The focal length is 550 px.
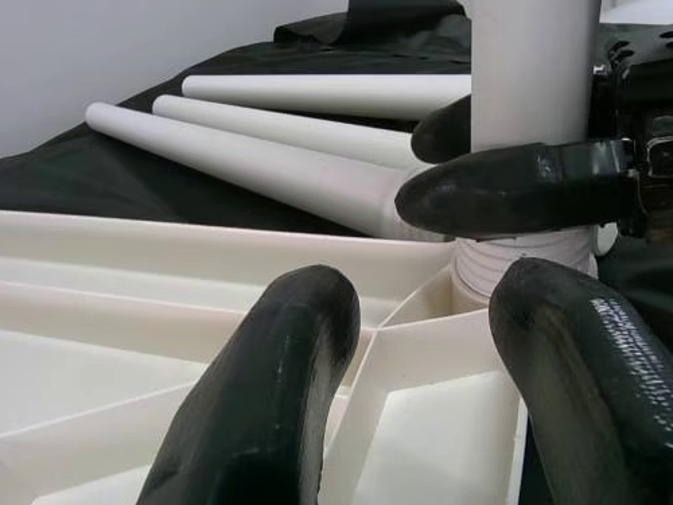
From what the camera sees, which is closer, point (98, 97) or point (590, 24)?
point (590, 24)

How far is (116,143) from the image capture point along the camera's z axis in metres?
0.492

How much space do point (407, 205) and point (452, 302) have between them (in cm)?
4.1

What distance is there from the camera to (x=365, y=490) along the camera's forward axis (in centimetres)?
15.9

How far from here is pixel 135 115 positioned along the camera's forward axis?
18.26 inches

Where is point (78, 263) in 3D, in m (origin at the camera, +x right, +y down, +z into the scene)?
(-0.130, 0.006, 0.282)

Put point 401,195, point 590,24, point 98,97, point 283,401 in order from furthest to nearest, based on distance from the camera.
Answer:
point 98,97 > point 401,195 > point 590,24 > point 283,401

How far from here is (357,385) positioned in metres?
0.172

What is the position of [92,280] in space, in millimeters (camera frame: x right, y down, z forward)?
(-117, 14, 269)

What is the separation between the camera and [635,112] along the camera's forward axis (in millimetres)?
148

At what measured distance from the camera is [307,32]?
66.8 centimetres

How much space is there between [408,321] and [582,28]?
0.106 meters

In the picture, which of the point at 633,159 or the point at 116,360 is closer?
the point at 633,159

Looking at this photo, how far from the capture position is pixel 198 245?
10.31 inches

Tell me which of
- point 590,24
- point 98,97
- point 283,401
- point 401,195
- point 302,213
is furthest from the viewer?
point 98,97

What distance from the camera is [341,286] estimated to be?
97mm

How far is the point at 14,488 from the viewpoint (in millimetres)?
180

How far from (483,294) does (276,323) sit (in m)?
0.128

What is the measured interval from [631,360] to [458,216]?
0.378 feet

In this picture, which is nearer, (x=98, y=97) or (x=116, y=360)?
(x=116, y=360)

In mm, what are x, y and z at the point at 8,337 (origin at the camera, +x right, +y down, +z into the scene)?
(-152, 40, 262)

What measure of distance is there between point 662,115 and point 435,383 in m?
0.105

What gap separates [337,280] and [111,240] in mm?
205
